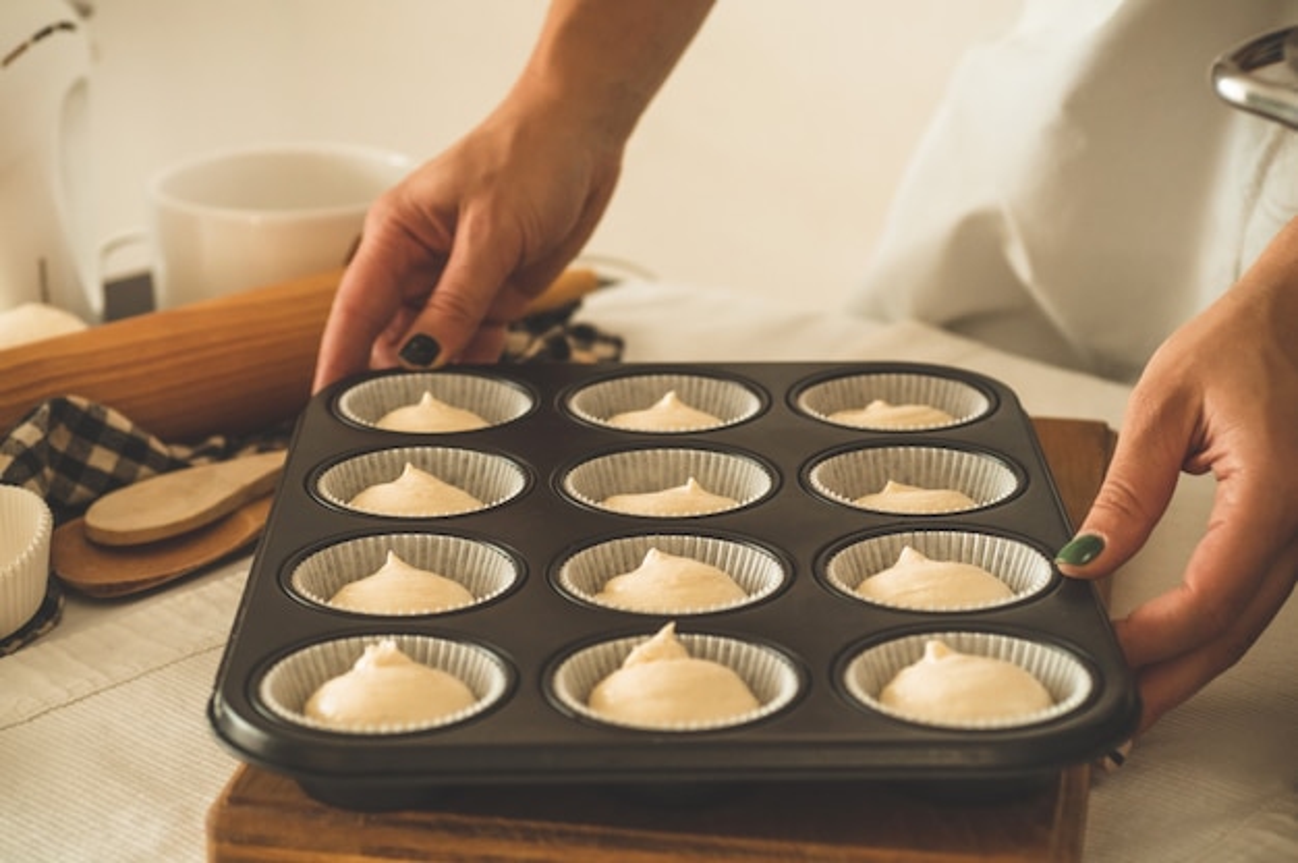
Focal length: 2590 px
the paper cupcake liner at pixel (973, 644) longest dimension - 7.2 centimetres.
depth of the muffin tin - 82.5 centimetres.
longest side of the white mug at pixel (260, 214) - 11.5 centimetres.
